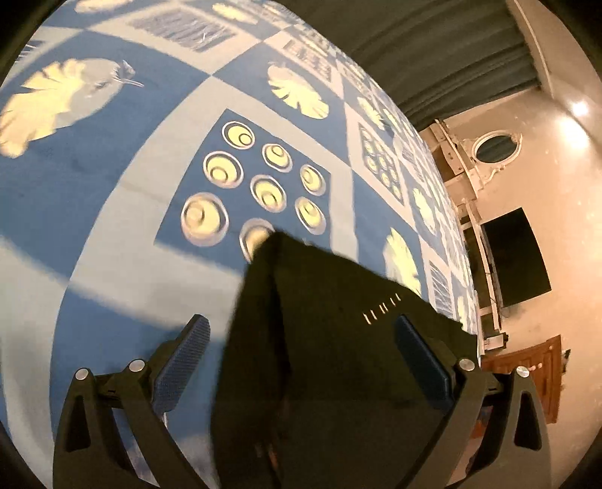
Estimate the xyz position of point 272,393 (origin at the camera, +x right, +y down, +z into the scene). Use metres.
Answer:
(-0.018, 0.088, 0.123)

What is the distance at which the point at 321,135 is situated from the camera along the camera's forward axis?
0.941ft

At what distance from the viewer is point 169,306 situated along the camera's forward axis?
0.354ft

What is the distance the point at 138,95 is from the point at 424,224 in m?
0.574

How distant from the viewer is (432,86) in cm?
195.3

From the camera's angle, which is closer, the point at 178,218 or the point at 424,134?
the point at 178,218

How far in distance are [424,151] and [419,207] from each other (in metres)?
0.864

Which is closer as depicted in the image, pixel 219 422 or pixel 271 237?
pixel 219 422

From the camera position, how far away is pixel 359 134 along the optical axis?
39.4 cm

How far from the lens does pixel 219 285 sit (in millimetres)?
132

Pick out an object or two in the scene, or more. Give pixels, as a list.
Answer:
- oval mirror (496, 147)
- dark screen (516, 256)

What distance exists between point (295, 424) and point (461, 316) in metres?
0.620

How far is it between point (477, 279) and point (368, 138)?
1.840 meters

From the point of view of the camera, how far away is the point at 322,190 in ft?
0.781

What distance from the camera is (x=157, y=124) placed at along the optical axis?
13.1 cm

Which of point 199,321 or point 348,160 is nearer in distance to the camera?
point 199,321

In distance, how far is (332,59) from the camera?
1.965 ft

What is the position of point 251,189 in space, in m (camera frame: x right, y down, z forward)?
(-0.039, -0.049, 0.174)
